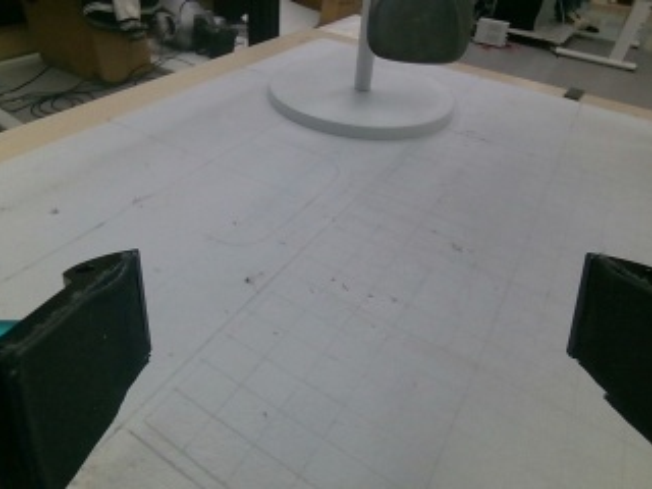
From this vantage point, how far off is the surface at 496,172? 400 mm.
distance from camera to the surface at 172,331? 235 mm.
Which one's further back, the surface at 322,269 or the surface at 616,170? The surface at 616,170.
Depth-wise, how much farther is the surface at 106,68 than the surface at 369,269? 1710 mm.
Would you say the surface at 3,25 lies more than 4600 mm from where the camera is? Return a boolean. False
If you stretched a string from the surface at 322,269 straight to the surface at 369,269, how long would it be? 30 mm.
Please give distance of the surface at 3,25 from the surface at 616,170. 2739 mm.
